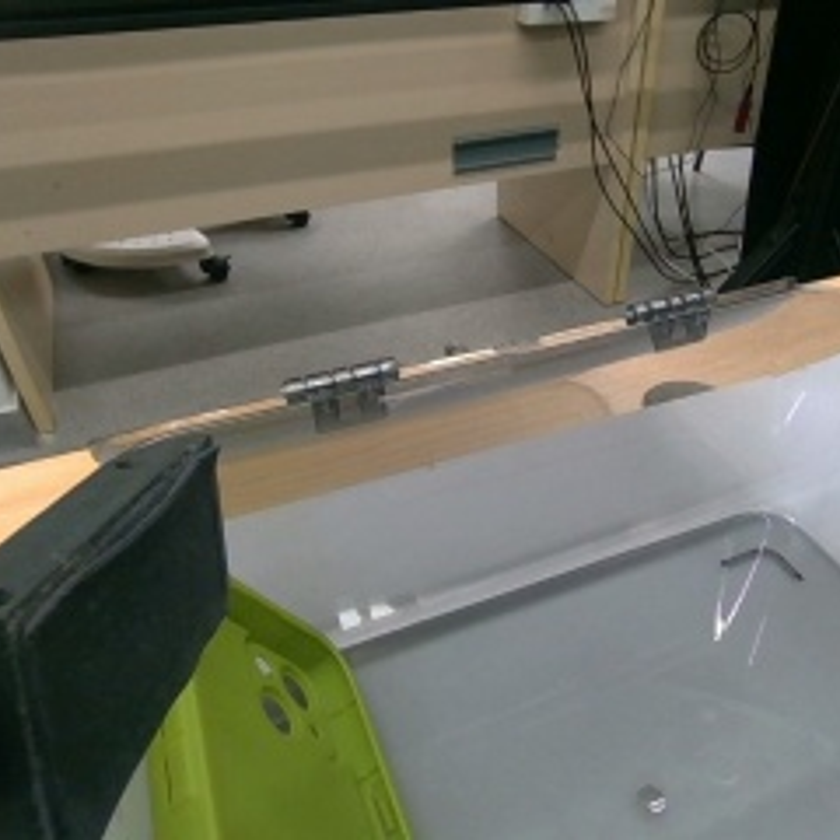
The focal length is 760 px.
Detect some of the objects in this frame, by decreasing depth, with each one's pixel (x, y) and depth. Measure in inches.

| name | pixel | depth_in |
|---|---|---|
| black cable | [708, 57] | 56.8 |
| metal hinge | [680, 320] | 9.0 |
| metal hinge | [365, 383] | 7.8 |

